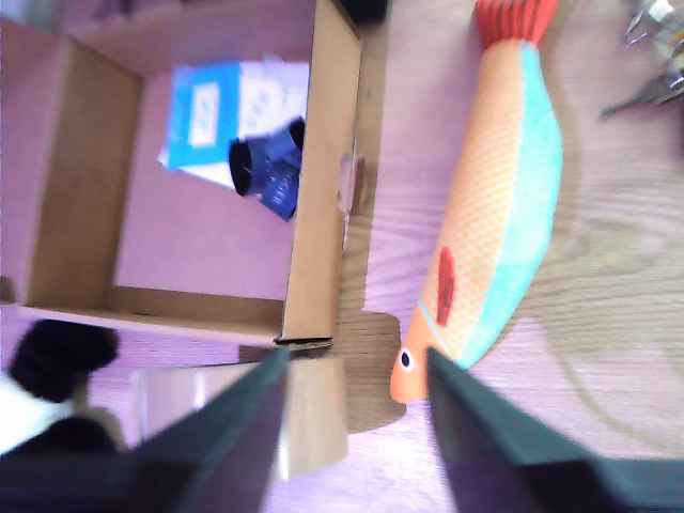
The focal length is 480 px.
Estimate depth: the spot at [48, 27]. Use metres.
Around 0.345 metres
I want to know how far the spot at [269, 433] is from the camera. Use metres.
Around 0.108 metres
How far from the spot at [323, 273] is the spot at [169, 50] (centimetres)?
Around 20.9 centimetres
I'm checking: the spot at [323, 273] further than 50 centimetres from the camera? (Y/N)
N
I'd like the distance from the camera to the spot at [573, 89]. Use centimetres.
Around 27.6 centimetres
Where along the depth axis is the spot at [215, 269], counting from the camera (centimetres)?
Around 35.0 centimetres
